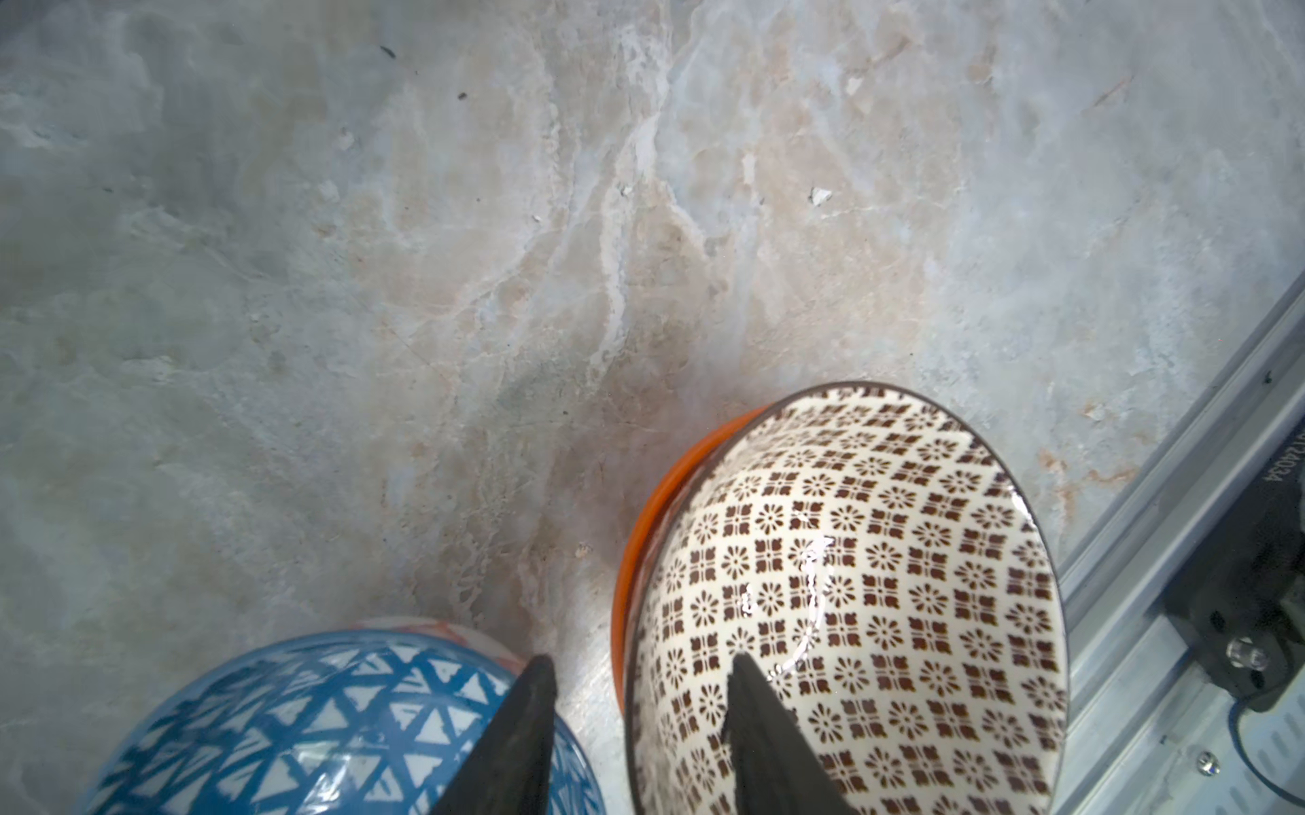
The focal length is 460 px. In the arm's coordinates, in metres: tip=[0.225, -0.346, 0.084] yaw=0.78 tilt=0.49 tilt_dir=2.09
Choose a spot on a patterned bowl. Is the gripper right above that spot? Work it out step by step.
Patterned bowl: at (847, 600)
Where the gripper would land: (638, 681)
Gap right in the image ~ 0.077 m
Gap up in the image ~ -0.006 m, ignoring height (the point only appears above the landing spot because of the viewpoint)
Image right, in the arm's axes = (cos(yaw), sin(yaw)) = (cos(0.78), sin(0.78)) = (0.711, 0.703)
Image up, in the arm's axes = (-sin(yaw), cos(yaw)) = (-0.703, 0.711)
Move = gap right * image right + gap up * image up = 0.077 * (0.711, 0.703) + (-0.006) * (-0.703, 0.711) = (0.059, 0.050) m
New position = tip + move = (0.225, -0.346) + (0.059, 0.050) = (0.284, -0.296) m
Length of the move = sqrt(0.059**2 + 0.050**2) = 0.077 m
Lined up (within 0.02 m)? 0.077 >= 0.02, so no
